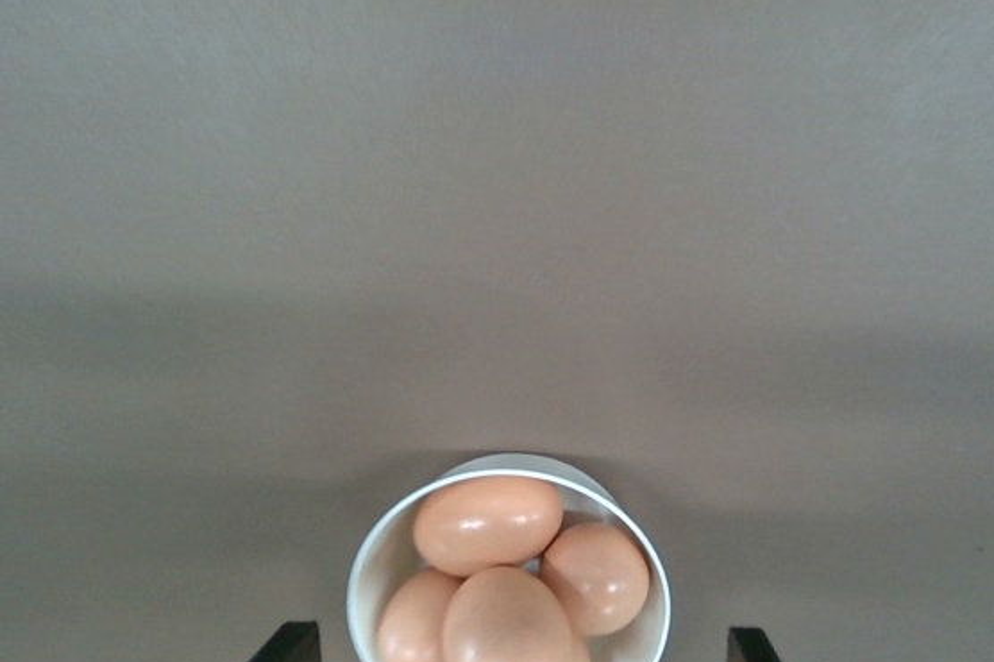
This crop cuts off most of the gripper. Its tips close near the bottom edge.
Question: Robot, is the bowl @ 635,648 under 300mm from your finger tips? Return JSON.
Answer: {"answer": true}

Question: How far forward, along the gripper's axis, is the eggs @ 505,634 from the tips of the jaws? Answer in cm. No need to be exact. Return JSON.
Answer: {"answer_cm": 6}

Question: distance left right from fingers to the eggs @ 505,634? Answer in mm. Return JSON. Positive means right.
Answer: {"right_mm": -13}

